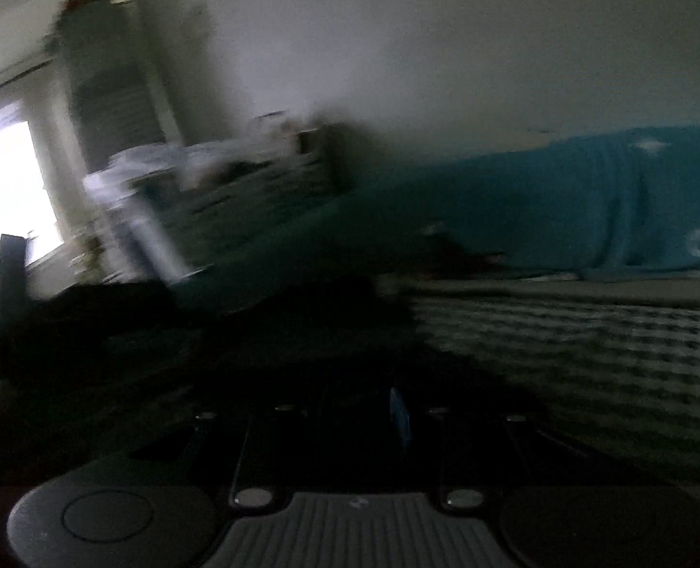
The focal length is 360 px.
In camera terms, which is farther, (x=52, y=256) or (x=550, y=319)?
(x=52, y=256)

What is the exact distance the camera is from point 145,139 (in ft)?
4.075

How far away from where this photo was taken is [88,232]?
149.5 centimetres

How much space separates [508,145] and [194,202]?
51.6cm

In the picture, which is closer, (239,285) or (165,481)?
(165,481)

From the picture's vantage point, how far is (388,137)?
64.6 centimetres

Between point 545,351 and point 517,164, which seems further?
point 517,164

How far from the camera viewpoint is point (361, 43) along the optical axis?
580mm

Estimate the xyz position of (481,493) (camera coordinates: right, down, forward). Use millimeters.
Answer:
(23, 37, 53)

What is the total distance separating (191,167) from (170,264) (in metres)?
0.183

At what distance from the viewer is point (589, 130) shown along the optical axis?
1.242 feet

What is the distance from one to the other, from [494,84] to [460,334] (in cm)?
37.7

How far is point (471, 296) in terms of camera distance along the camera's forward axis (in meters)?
0.457

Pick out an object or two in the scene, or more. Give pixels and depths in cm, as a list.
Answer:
- checked cover [597, 349]: 26.9 cm

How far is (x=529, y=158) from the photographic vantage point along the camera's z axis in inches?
15.77

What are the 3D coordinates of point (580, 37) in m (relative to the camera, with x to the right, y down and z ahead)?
(0.302, -0.337, 0.318)

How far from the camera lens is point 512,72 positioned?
42.2 centimetres

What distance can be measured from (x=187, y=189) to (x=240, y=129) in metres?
0.552
